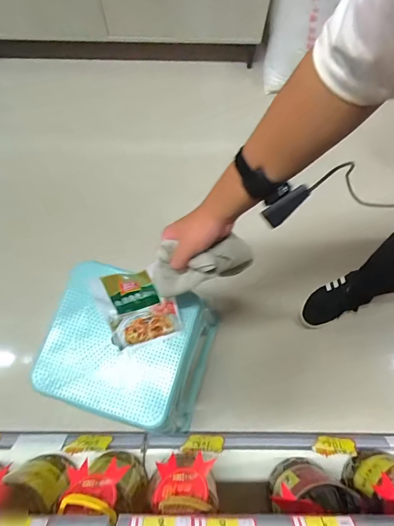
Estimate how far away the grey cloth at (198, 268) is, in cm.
58.6
